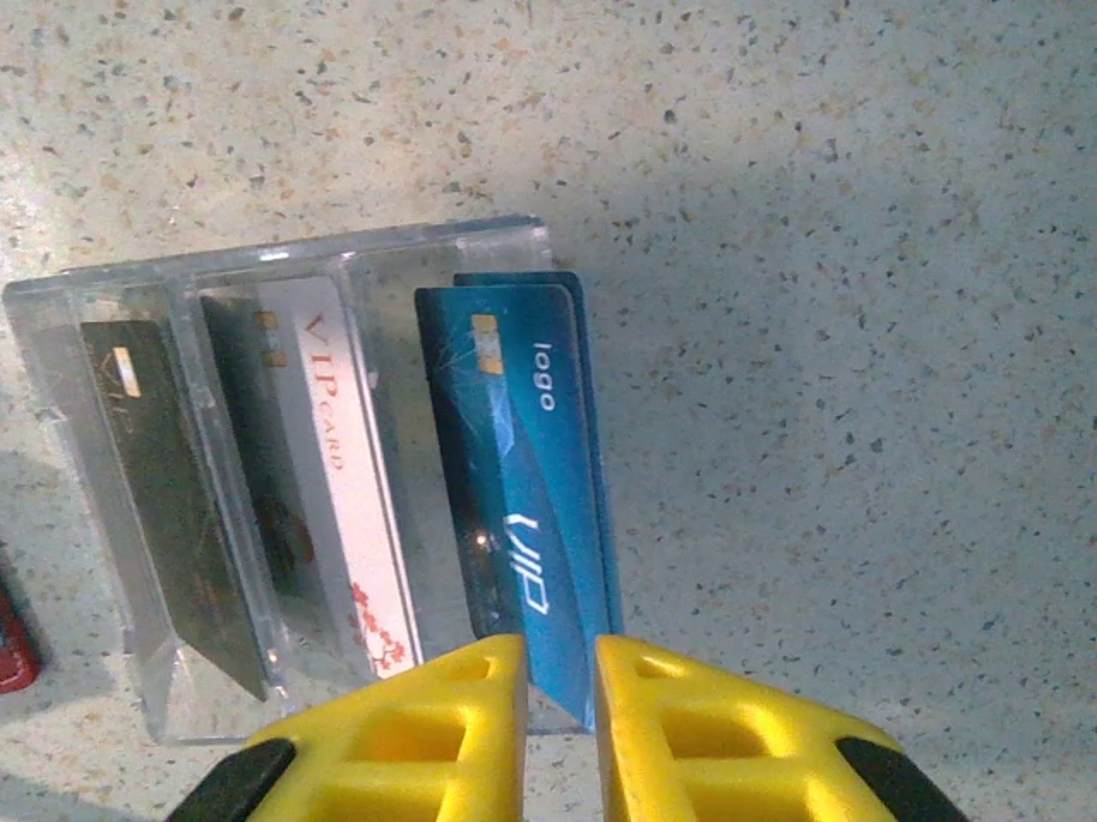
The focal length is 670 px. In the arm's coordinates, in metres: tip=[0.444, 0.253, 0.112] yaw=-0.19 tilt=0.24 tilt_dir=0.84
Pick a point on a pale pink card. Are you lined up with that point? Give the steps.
Pale pink card: at (352, 482)
Where the gripper would land: (515, 456)
Error right in the picture ~ -0.034 m
Error up in the picture ~ 0.013 m, ignoring height (the point only appears below the landing spot because of the viewpoint)
Picture right, in the arm's axes = (cos(yaw), sin(yaw)) = (cos(-0.19), sin(-0.19)) = (0.982, -0.189)
Picture up, in the arm's axes = (-sin(yaw), cos(yaw)) = (0.189, 0.982)
Move = error right * picture right + error up * picture up = -0.034 * (0.982, -0.189) + 0.013 * (0.189, 0.982) = (-0.031, 0.019) m
Goal = tip + move = (0.444, 0.253) + (-0.031, 0.019) = (0.413, 0.272) m
Distance to move = sqrt((-0.031)**2 + 0.019**2) = 0.036 m
Lined up (within 0.02 m)? 0.036 >= 0.02, so no
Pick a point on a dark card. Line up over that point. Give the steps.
Dark card: at (173, 497)
Where the gripper would land: (515, 456)
Error right in the picture ~ -0.077 m
Error up in the picture ~ 0.004 m
Picture right, in the arm's axes = (cos(yaw), sin(yaw)) = (cos(-0.19), sin(-0.19)) = (0.982, -0.189)
Picture up, in the arm's axes = (-sin(yaw), cos(yaw)) = (0.189, 0.982)
Move = error right * picture right + error up * picture up = -0.077 * (0.982, -0.189) + 0.004 * (0.189, 0.982) = (-0.075, 0.018) m
Goal = tip + move = (0.444, 0.253) + (-0.075, 0.018) = (0.369, 0.271) m
Distance to move = sqrt((-0.075)**2 + 0.018**2) = 0.077 m
Lined up before moving (within 0.02 m)? 0.077 >= 0.02, so no
